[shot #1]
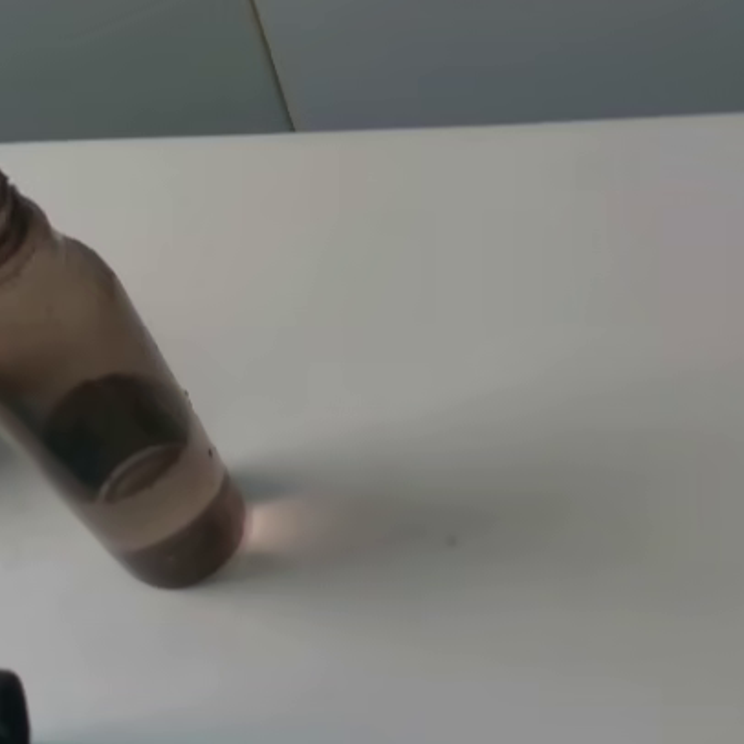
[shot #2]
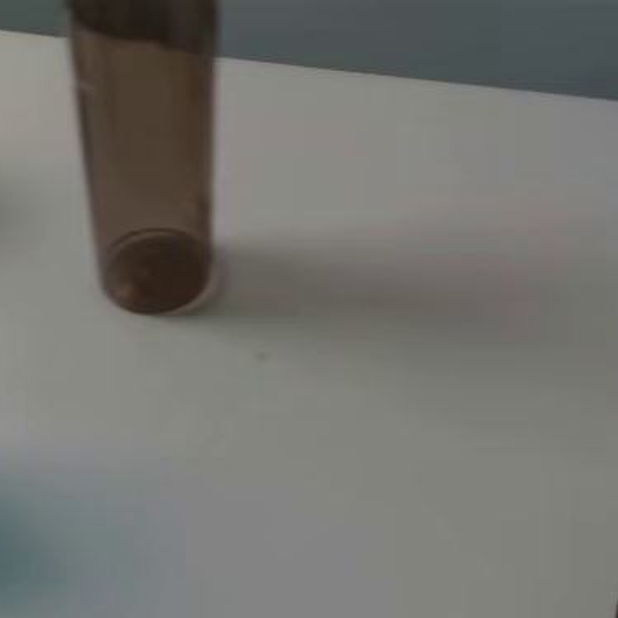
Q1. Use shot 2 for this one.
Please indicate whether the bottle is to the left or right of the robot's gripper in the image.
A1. left

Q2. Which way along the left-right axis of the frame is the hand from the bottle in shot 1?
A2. right

